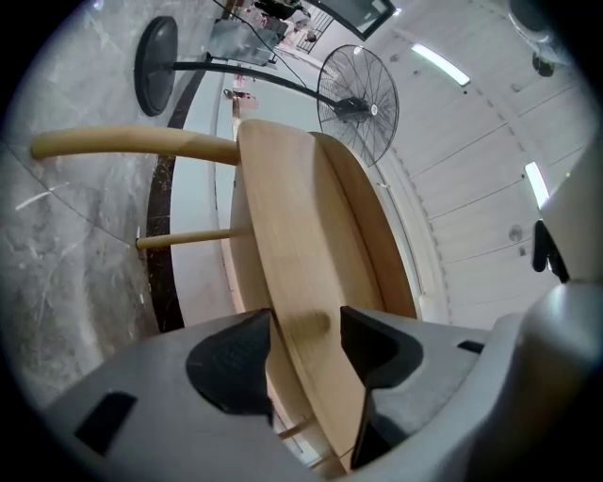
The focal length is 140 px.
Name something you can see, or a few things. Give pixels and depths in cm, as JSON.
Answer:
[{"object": "small blurred wooden knob", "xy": [316, 322], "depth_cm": 9.7}]

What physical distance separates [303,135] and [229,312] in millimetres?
576

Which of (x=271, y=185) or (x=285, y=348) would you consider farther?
(x=271, y=185)

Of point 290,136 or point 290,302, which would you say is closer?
point 290,302

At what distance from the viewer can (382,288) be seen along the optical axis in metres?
0.125

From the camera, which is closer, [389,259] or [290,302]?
[290,302]

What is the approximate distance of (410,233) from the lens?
184.7cm

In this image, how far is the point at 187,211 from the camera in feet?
1.585

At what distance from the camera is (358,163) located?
155mm

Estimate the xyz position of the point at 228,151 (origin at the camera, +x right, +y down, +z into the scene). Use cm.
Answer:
(-9.6, -11.2, 15.5)

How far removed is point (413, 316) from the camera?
120 millimetres

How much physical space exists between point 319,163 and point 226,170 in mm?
652

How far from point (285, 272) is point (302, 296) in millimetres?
22

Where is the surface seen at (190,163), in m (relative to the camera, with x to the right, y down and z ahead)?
(-0.537, -0.356, 0.531)

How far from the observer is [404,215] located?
1.893m

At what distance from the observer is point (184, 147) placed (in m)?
0.125

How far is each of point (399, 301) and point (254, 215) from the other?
0.152 meters

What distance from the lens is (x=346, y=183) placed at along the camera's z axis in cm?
16.7
